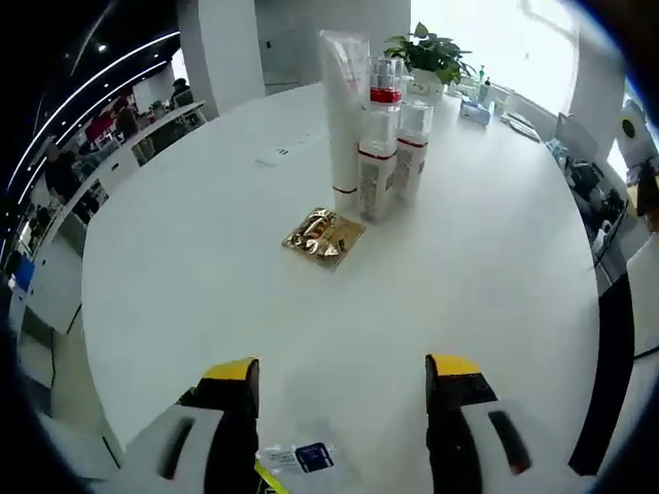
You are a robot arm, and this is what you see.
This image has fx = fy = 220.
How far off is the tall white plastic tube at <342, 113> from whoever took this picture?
142 millimetres

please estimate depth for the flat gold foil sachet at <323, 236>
219 millimetres

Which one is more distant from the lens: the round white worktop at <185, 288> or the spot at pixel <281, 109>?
the spot at pixel <281, 109>

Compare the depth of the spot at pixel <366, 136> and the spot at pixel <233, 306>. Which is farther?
the spot at pixel <233, 306>

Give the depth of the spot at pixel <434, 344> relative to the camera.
154 millimetres

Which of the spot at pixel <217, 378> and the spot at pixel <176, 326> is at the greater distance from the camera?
the spot at pixel <176, 326>

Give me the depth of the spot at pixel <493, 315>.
161 millimetres

